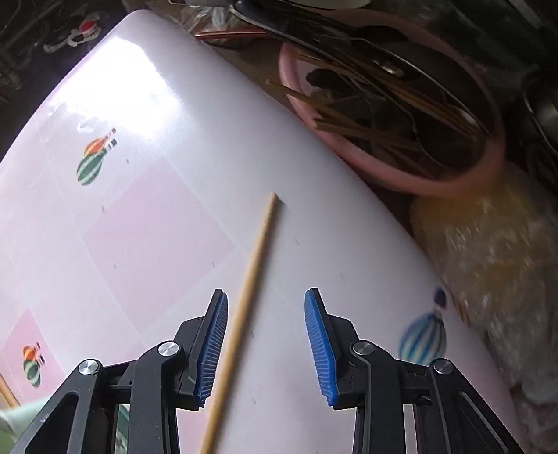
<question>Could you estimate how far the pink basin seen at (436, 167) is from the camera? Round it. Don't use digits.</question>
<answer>ten inches</answer>
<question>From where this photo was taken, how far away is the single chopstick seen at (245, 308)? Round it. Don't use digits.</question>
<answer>six inches</answer>
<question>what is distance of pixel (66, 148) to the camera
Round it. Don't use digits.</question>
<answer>seven inches</answer>
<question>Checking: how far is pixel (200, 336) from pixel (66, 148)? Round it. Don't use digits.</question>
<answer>nine inches</answer>
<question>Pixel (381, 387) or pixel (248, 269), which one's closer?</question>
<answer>pixel (381, 387)</answer>
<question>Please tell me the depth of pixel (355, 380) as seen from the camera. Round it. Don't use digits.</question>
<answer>three inches</answer>
